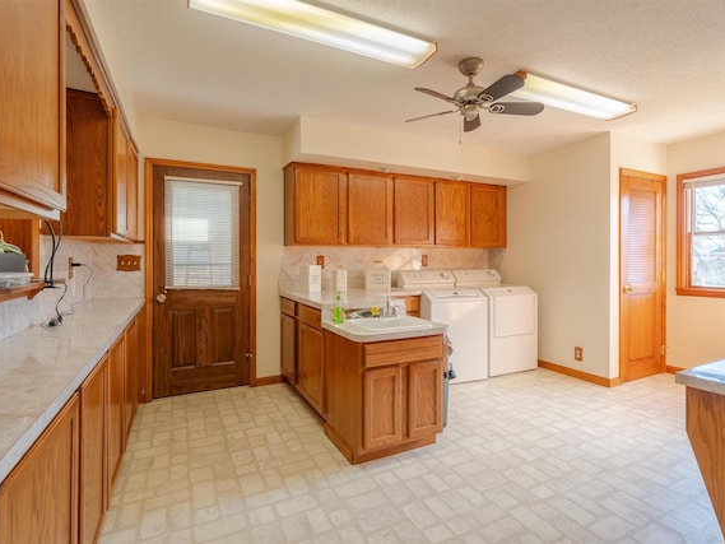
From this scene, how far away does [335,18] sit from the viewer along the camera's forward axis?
6.41ft

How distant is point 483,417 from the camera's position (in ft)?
9.99

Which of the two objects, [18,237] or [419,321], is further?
[419,321]

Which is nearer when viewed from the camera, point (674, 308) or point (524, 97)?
point (524, 97)

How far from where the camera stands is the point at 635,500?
1.98 meters

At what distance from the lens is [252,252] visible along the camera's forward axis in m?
3.75

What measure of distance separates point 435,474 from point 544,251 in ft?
10.2

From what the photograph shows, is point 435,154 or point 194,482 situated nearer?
point 194,482

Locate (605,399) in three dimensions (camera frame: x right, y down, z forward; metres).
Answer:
(2.23, 1.17, 3.41)

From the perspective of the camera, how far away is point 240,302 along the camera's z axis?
12.2ft

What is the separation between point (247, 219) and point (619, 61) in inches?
127

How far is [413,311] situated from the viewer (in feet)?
13.0

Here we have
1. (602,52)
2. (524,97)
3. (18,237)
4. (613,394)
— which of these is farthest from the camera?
(613,394)

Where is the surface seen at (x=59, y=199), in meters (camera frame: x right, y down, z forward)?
(-1.05, -0.25, 1.27)

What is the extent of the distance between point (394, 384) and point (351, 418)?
0.36 metres

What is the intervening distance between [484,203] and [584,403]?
97.6 inches

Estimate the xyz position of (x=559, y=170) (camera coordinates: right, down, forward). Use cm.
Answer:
(222, -115, 418)

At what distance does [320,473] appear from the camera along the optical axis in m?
2.23

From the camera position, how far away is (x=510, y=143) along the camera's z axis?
13.3 ft

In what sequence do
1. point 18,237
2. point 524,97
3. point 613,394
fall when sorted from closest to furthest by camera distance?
point 18,237, point 524,97, point 613,394

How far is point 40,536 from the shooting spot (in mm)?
902

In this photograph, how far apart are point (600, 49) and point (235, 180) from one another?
3.12 metres

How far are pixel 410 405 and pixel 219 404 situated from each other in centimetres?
184
